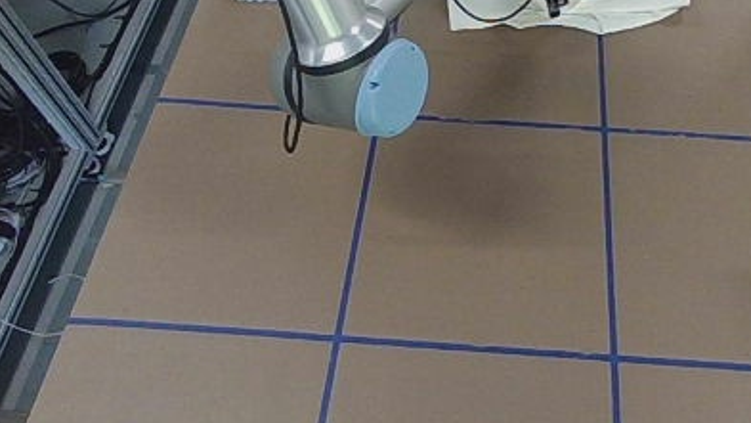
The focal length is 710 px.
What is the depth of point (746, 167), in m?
1.19
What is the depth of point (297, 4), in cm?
74.6
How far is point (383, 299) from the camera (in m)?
1.06
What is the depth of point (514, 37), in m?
1.36
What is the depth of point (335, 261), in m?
1.09
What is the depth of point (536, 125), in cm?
124.1
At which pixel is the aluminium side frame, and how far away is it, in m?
(2, 62), 1.741 m
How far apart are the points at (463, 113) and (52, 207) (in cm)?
137.3
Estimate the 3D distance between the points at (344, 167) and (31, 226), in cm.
124.4
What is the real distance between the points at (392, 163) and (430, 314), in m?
0.28
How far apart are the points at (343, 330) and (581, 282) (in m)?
0.36
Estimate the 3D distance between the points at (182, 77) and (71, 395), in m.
0.57
